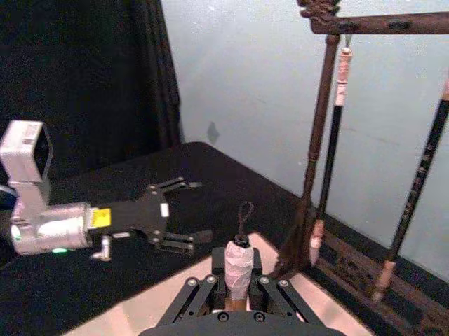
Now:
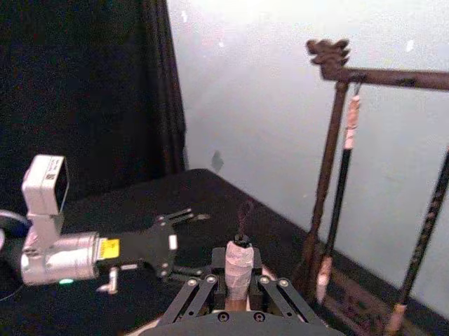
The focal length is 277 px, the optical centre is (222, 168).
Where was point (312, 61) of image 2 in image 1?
[302, 13]
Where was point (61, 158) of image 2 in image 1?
[39, 123]
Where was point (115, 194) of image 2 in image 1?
[111, 169]
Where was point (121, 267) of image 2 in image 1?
[113, 236]
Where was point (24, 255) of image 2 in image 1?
[14, 225]
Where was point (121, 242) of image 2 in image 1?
[112, 211]
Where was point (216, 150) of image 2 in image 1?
[211, 122]
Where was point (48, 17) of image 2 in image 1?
out of view
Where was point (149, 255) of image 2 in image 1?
[140, 223]
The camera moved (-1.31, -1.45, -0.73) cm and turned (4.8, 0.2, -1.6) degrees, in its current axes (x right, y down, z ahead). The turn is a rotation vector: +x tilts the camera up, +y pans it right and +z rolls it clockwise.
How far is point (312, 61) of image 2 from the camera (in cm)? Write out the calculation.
In image 1: (302, 13)
Lens distortion: small
Corrected for the turn = (302, 13) rotated by (-4.8, -0.2, 1.6) degrees = (301, 44)
Disparity in y = 44 - 61 = -17 px
Pixels from centre = 44 - 168 = -124 px
Depth = (focal length * move down - pixels from centre * move ahead) / disparity = (277 * (-1.45) - (-124) * (-0.73)) / (-17) = (-401.65 - 90.52) / (-17) = -492.17 / (-17) = 29.0 cm
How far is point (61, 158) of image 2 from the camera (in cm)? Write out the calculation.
In image 1: (39, 123)
Lens distortion: small
Corrected for the turn = (39, 123) rotated by (-4.8, -0.2, 1.6) degrees = (41, 141)
Disparity in x = 41 - 61 = -20 px
Pixels from centre = 41 - 222 = -181 px
Depth = (focal length * move right - pixels from centre * move ahead) / disparity = (277 * (-1.31) - (-181) * (-0.73)) / (-20) = (-362.87 - 132.13) / (-20) = -495 / (-20) = 24.8 cm
